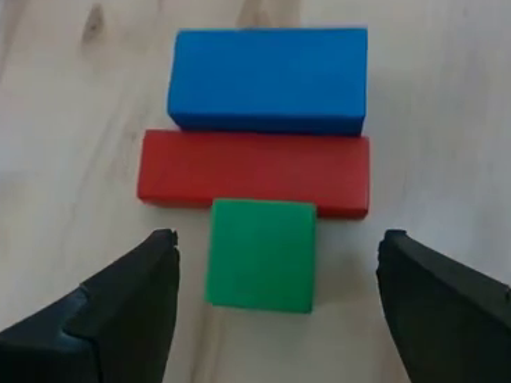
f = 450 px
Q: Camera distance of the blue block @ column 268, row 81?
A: 0.135 m or so.
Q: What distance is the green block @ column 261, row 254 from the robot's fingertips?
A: Looks like 0.015 m.
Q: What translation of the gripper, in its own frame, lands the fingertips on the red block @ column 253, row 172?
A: You'd move 0.006 m left, 0.007 m up and 0.036 m forward.
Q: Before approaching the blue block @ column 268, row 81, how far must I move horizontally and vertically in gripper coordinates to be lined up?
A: The in-plane displacement from the gripper axis to the blue block @ column 268, row 81 amounts to 0.001 m left and 0.035 m up.
